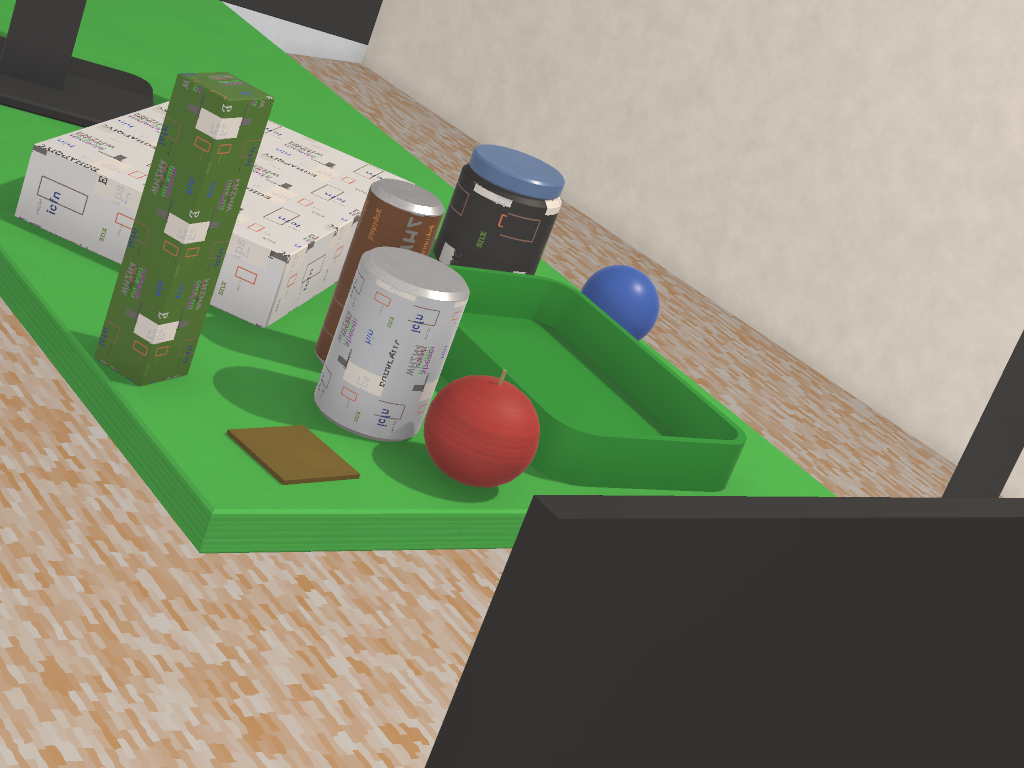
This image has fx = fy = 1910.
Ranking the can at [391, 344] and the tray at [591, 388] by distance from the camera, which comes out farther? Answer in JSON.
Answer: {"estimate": "tray"}
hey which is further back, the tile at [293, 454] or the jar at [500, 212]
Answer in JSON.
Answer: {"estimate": "jar"}
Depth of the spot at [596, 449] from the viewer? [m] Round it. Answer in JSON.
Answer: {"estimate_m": 1.3}
